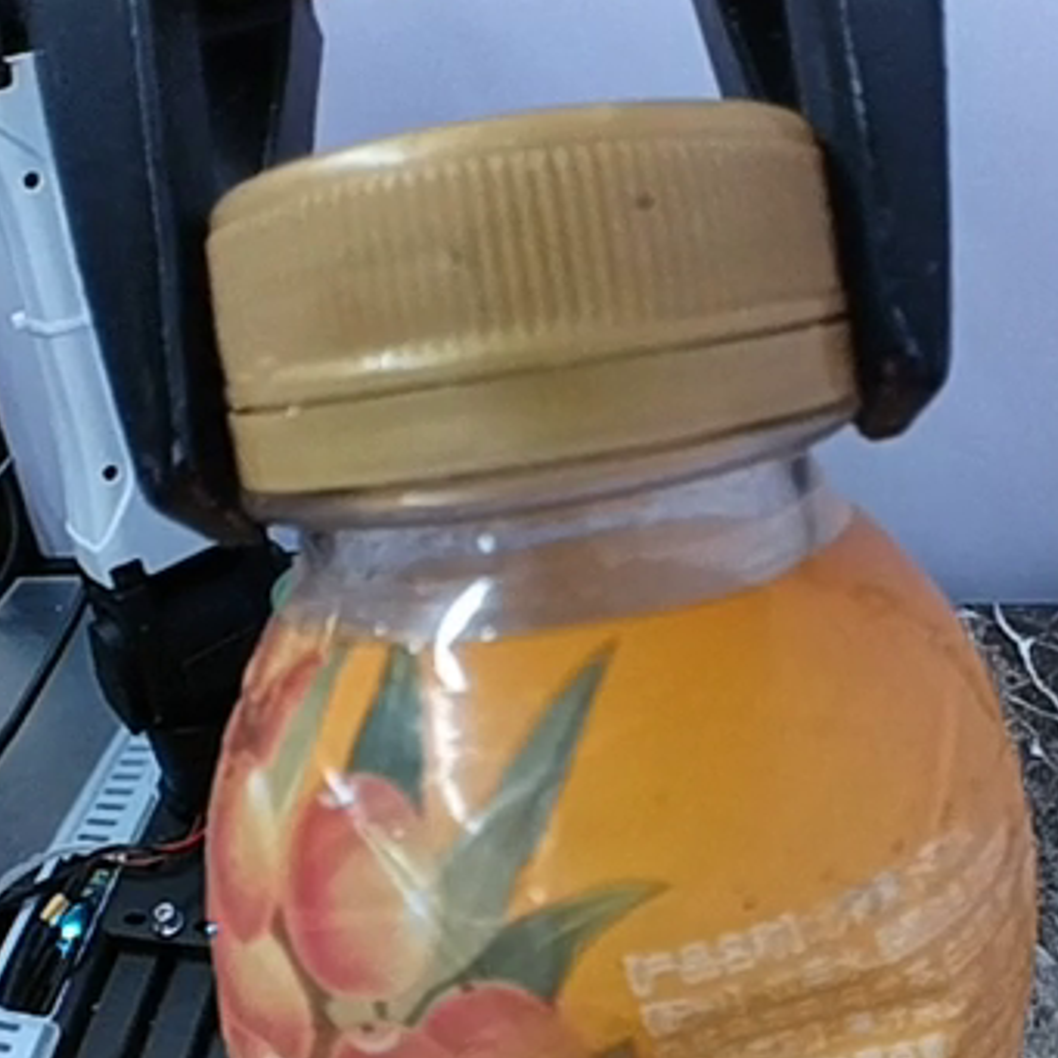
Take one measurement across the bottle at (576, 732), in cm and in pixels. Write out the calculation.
True size ≈ 4.9 cm
Endpoints: (231, 732), (1003, 732)
Size in the image = 1003 − 231 = 772 px
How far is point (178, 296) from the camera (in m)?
0.06
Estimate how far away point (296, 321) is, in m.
0.05
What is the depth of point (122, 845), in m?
0.43
